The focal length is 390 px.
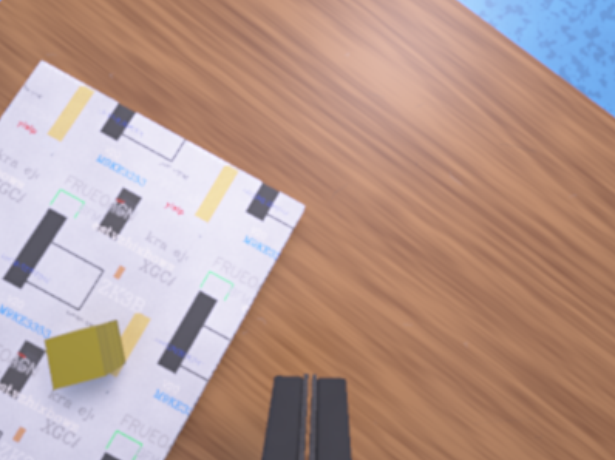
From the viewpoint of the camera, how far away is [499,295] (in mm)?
189

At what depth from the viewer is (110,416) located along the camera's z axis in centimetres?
16.5

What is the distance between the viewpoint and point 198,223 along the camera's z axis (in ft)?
0.567

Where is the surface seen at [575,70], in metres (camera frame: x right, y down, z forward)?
(0.141, -0.084, 0.200)

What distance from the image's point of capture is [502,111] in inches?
7.74

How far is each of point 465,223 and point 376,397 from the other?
0.305 ft

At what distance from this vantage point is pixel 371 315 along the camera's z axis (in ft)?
0.609

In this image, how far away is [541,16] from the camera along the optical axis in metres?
0.202

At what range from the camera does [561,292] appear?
0.190m

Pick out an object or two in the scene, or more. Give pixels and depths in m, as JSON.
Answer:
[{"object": "block", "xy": [84, 354], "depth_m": 0.149}, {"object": "book", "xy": [68, 260], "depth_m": 0.169}]

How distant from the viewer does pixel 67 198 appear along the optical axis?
0.171 metres

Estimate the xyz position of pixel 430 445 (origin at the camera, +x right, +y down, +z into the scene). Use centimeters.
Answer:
(5.6, 9.8, 18.2)
